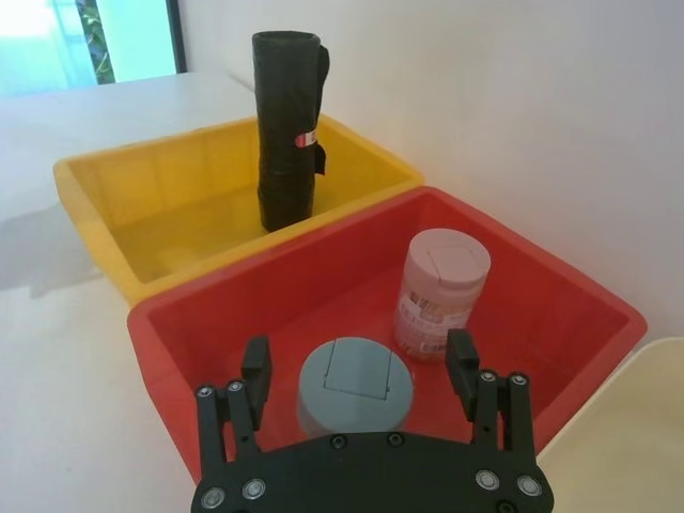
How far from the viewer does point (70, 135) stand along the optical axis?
503 mm

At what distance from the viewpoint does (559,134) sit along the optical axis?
0.30 m

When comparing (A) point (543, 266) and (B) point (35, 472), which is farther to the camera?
(A) point (543, 266)

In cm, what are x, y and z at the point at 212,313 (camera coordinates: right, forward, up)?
(-7.5, 24.9, -3.4)

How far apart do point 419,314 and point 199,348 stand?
0.14 metres

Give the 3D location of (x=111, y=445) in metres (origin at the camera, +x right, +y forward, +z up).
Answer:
(-0.129, 0.236, -0.107)

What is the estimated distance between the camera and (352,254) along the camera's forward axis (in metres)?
0.31

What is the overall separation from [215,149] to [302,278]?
0.18m

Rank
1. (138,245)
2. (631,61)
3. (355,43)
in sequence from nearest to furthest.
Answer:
1. (631,61)
2. (138,245)
3. (355,43)

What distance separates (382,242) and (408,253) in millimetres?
74

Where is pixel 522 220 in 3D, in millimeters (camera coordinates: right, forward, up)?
(155, 355, 31)

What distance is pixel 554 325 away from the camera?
0.28 meters

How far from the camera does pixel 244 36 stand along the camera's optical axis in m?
0.63

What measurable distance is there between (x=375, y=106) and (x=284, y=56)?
187 mm

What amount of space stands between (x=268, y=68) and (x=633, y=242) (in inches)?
10.99

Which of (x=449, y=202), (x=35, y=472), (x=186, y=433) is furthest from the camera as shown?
(x=449, y=202)

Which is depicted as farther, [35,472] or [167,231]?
[167,231]

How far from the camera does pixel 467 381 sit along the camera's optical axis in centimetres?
15.3

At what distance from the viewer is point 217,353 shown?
0.27 meters

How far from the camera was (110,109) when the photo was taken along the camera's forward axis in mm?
568

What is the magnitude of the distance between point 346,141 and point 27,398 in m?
0.31

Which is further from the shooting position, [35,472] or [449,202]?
[449,202]

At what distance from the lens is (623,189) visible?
281mm
